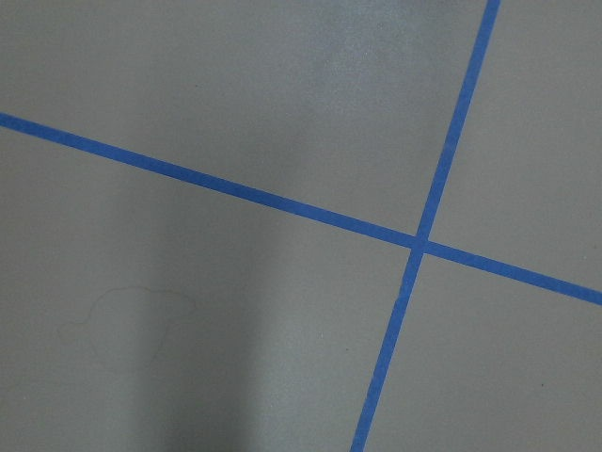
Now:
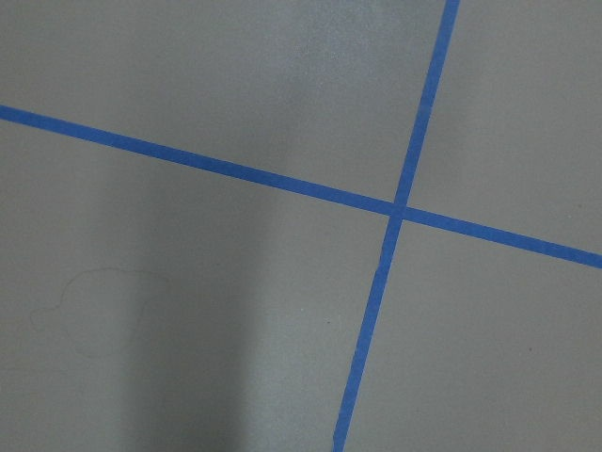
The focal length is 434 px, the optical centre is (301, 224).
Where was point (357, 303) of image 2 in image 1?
[376, 332]
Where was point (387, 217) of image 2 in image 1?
[408, 250]
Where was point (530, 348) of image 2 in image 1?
[543, 384]
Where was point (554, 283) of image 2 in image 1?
[568, 322]
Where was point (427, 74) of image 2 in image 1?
[453, 114]
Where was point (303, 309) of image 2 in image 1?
[323, 335]
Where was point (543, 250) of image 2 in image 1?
[558, 289]
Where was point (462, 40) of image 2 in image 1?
[488, 83]
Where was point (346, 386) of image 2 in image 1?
[361, 413]
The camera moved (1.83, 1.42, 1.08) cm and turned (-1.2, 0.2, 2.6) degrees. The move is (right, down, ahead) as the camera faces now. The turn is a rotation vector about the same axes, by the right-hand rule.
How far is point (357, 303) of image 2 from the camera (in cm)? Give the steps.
In image 1: (376, 332)
Lens distortion: small
Without the rotation = (376, 332) rotated by (1.2, -0.2, -2.6) degrees = (379, 319)
Disparity in x = 379 - 357 = 22 px
Pixels from centre = 379 - 301 = 78 px
Depth = (focal length * move right - pixels from centre * move ahead) / disparity = (434 * 1.83 - 78 * 1.08) / 22 = (794.22 - 84.24) / 22 = 709.98 / 22 = 32.3 cm
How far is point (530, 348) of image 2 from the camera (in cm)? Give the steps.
In image 1: (543, 384)
Lens distortion: small
Without the rotation = (543, 384) rotated by (1.2, -0.2, -2.6) degrees = (546, 362)
Disparity in x = 546 - 530 = 16 px
Pixels from centre = 546 - 301 = 245 px
Depth = (focal length * move right - pixels from centre * move ahead) / disparity = (434 * 1.83 - 245 * 1.08) / 16 = (794.22 - 264.6) / 16 = 529.62 / 16 = 33.1 cm
